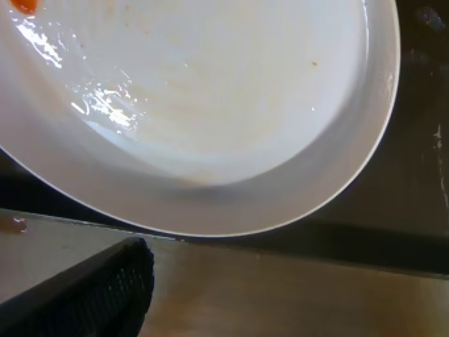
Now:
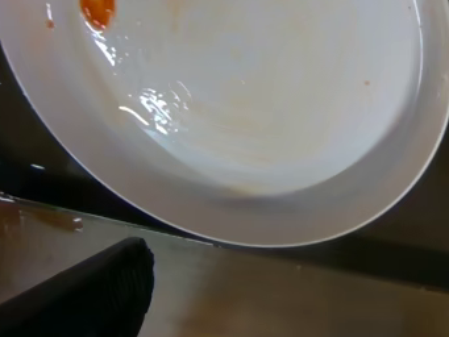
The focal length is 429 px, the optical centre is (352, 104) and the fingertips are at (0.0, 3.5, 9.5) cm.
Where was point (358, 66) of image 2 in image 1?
[305, 47]
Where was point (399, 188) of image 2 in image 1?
[351, 170]
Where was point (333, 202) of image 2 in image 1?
[286, 187]
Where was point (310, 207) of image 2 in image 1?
[263, 194]
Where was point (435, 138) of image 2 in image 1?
[383, 118]
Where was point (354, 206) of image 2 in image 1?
[308, 190]
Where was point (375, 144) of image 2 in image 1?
[326, 126]
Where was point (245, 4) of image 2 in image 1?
out of view
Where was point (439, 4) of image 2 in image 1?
out of view
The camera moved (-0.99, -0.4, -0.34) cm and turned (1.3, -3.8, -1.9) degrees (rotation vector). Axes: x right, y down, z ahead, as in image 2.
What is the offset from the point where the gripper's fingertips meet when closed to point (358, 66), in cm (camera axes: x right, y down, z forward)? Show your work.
Match in image 1: (305, 47)
Lens distortion: small
With the camera's turn undone = (305, 47) rotated by (-1.3, 3.8, 1.9) degrees = (335, 56)
Shift in x = 335 − 358 = -23 px
Pixels from centre = 335 − 352 = -17 px
Depth = (focal length × move right − pixels from centre × move ahead) / shift = (429 × (-0.99) − (-17) × (-0.34)) / (-23) = (-424.71 − 5.78) / (-23) = -430.49 / (-23) = 18.7 cm
Right of the camera = (x − centre x) × depth / focal length = (358 − 352) × 18.7 / 429 = 0.3 cm
Down from the camera = (y − centre y) × depth / focal length = (66 − 104) × 18.7 / 429 = -1.7 cm
Offset = (right, down, depth) − fingertips = (0.3, -1.7, 18.7) − (0.0, 3.5, 9.5) = (0.3, -5.2, 9.2) cm
If I closed now, would that point be between the fingertips? no
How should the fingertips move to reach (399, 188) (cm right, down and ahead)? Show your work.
Match in image 1: (351, 170)
Lens distortion: small
With the camera's turn undone = (351, 170) rotated by (-1.3, 3.8, 1.9) degrees = (377, 181)
Shift in x = 377 − 399 = -22 px
Pixels from centre = 377 − 352 = 25 px
Depth = (focal length × move right − pixels from centre × move ahead) / shift = (429 × (-0.99) − 25 × (-0.34)) / (-22) = (-424.71 − (-8.5)) / (-22) = -416.21 / (-22) = 18.9 cm
Right of the camera = (x − centre x) × depth / focal length = (399 − 352) × 18.9 / 429 = 2.1 cm
Down from the camera = (y − centre y) × depth / focal length = (188 − 104) × 18.9 / 429 = 3.7 cm
Offset = (right, down, depth) − fingertips = (2.1, 3.7, 18.9) − (0.0, 3.5, 9.5) = (2.1, 0.2, 9.4) cm
If I closed now, would that point be between the fingertips? no
